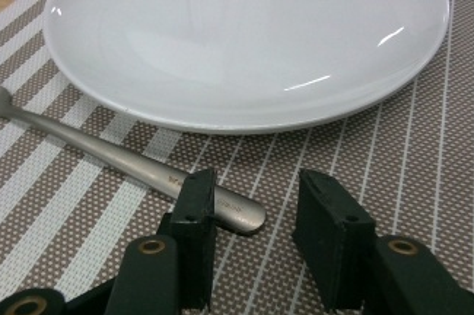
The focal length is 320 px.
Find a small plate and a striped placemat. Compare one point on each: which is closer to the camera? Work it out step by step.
Small plate: at (210, 66), depth ≈ 15.3 cm
Striped placemat: at (34, 215), depth ≈ 11.9 cm
Comparison: 11.9 < 15.3
Answer: striped placemat
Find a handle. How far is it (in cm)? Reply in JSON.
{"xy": [239, 215], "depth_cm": 10.4}
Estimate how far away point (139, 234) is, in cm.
11.4
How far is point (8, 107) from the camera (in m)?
0.15
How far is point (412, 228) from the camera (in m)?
0.11
